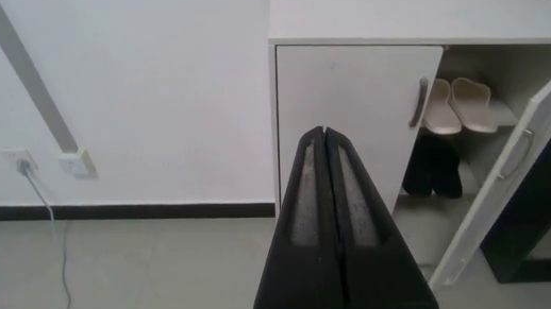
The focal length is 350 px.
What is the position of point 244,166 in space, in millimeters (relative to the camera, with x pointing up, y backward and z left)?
(-32, -968, 84)

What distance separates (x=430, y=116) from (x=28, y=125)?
922 mm

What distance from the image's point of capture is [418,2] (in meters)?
0.543

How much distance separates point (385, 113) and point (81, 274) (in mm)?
949

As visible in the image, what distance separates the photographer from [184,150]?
93.1 cm

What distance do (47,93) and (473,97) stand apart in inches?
35.94

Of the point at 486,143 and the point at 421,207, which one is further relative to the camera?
the point at 421,207

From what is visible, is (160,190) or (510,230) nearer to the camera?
(510,230)

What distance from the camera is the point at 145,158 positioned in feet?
3.116

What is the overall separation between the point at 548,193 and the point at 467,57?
344mm

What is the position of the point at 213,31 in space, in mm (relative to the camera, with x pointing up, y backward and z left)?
(250, -715, 124)

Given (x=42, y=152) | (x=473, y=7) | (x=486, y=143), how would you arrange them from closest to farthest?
(x=473, y=7) → (x=486, y=143) → (x=42, y=152)

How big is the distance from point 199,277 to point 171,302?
0.091 meters

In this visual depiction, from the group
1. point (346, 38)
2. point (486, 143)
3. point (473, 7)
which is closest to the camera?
point (346, 38)

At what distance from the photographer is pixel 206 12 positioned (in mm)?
690

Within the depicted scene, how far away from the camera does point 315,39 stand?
445mm

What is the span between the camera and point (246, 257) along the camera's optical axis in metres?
1.015

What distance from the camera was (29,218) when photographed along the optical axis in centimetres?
112.0

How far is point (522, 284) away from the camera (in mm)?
945

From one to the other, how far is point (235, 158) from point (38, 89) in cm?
46.8

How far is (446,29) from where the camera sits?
0.465 m

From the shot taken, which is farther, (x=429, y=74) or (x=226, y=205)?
(x=226, y=205)

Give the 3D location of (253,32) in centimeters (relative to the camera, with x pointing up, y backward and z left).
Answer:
(24.8, -71.2, 4.3)
